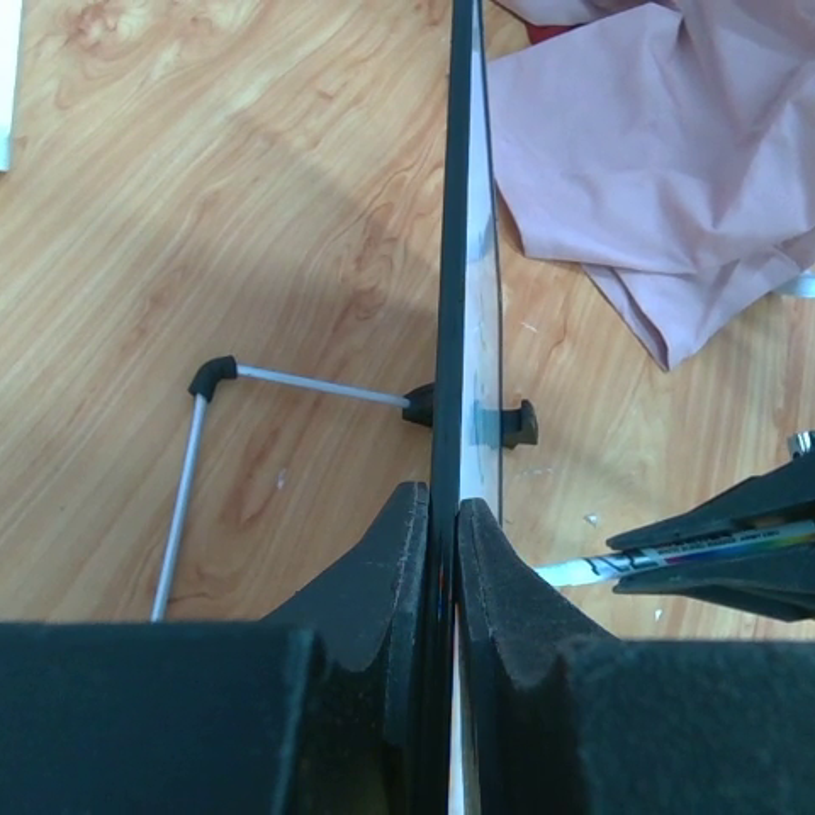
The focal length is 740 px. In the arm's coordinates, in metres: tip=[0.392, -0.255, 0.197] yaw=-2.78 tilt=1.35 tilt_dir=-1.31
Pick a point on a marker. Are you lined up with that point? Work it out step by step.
Marker: pixel (603, 567)
Where the gripper would land if lowered straight down: (261, 636)
Error right in the picture ≈ 0.110 m
Error up in the picture ≈ 0.023 m
Picture right, in the arm's axes = (cos(yaw), sin(yaw)) = (cos(-2.78), sin(-2.78)) = (-0.935, -0.354)
Picture up, in the arm's axes = (-sin(yaw), cos(yaw)) = (0.354, -0.935)
Move = error right * picture right + error up * picture up = 0.110 * (-0.935, -0.354) + 0.023 * (0.354, -0.935) = (-0.095, -0.060) m
New position = tip + move = (0.392, -0.255) + (-0.095, -0.060) = (0.297, -0.315) m
Length of the move = sqrt((-0.095)^2 + (-0.060)^2) = 0.112 m
Lined up (within 0.02 m)? 0.112 >= 0.02, so no
